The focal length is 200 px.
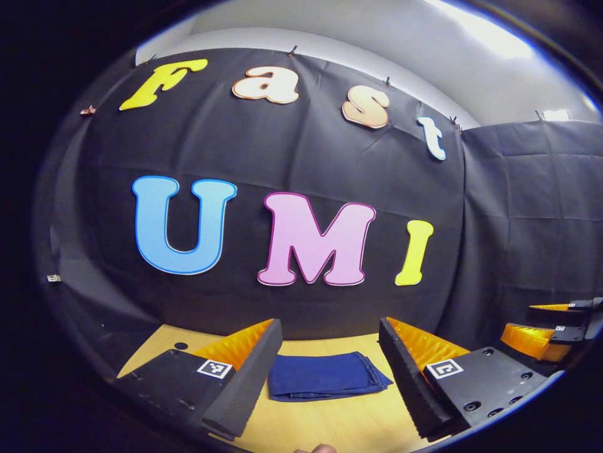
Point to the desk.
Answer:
(331, 421)

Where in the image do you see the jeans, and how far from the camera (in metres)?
(326, 375), 0.454 metres

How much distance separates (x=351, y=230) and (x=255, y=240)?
0.929 ft

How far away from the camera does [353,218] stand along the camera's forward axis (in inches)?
23.35

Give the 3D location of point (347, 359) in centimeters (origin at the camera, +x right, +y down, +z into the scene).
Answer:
(13.7, 51.2, 52.8)

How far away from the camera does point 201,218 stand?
524mm

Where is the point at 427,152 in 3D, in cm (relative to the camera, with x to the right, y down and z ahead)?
(50.5, -35.4, 65.7)

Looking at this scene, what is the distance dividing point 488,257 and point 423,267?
12.03 inches

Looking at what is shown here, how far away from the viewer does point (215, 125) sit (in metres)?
0.530

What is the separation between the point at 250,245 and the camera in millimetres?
545

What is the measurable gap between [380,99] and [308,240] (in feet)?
2.396

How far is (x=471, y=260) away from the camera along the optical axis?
60.2cm

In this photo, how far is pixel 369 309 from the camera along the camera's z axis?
0.616 m

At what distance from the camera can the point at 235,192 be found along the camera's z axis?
54.0 cm

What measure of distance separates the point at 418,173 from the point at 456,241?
1.213 feet

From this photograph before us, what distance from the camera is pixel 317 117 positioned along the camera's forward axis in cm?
59.1
